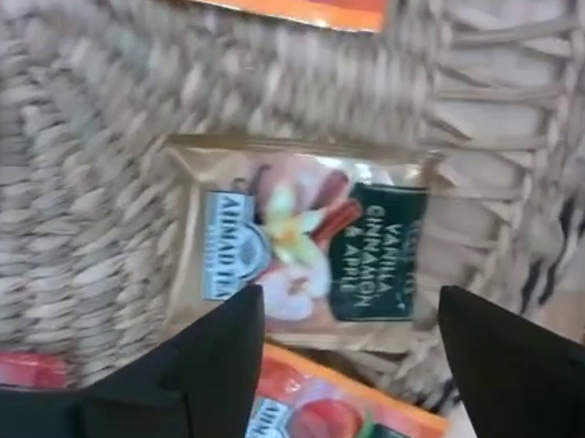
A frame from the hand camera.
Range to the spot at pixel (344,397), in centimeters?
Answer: 14cm
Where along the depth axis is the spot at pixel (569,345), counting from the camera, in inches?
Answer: 3in
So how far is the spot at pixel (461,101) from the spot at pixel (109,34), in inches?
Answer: 4in
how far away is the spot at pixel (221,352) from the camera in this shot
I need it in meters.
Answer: 0.07m
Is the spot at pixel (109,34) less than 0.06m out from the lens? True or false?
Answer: false
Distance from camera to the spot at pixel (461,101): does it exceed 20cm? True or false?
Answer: false
